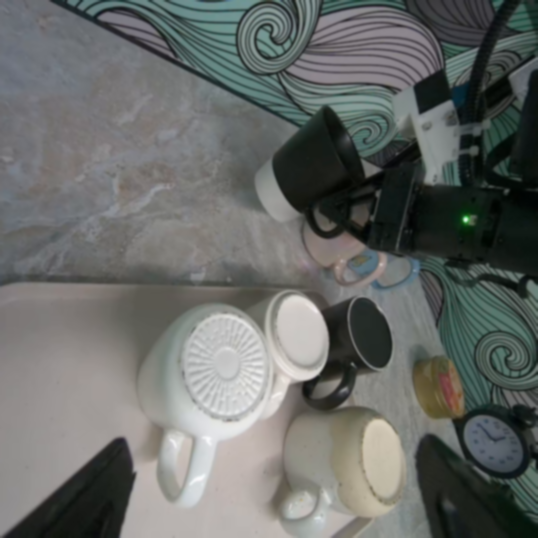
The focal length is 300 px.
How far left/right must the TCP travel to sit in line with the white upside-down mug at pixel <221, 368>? 0.035 m left
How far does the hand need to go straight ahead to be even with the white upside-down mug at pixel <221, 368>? About 0.107 m
